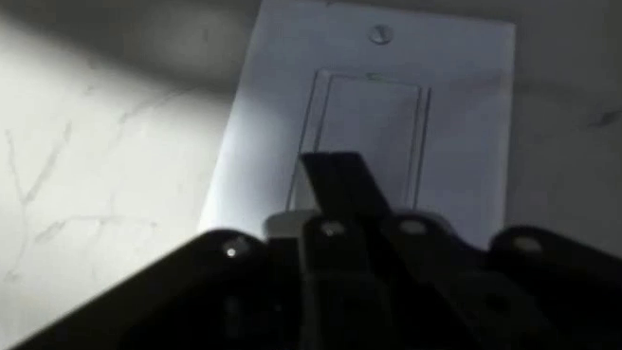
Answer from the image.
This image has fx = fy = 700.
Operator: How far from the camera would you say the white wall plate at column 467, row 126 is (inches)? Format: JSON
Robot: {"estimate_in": 8.3}
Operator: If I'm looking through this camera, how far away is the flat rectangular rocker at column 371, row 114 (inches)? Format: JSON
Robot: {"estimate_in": 8.3}
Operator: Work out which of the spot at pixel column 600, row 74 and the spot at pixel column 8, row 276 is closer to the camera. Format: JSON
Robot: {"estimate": "spot at pixel column 8, row 276"}
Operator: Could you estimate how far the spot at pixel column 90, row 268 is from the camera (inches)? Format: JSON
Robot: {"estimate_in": 7.5}
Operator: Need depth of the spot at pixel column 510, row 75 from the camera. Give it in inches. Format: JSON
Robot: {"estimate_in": 8.6}
